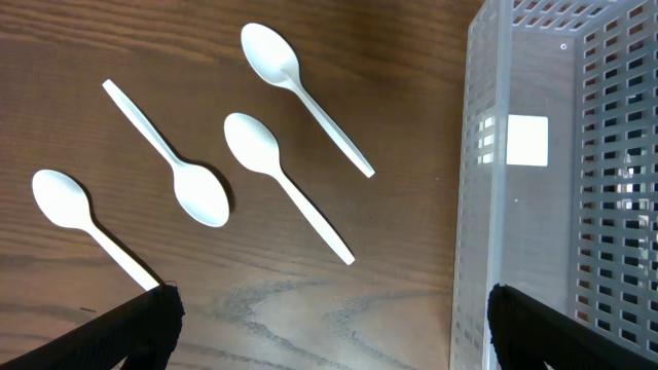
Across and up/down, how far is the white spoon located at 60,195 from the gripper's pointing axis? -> Left 9.3 inches; down 2.5 inches
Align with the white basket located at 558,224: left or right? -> Right
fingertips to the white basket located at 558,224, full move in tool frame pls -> Right 8.1 inches; down 3.6 inches; forward 7.2 inches
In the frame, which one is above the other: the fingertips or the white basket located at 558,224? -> The white basket located at 558,224
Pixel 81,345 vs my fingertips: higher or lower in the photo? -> Lower
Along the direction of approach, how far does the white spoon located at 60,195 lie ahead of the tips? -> Around 7.2 inches
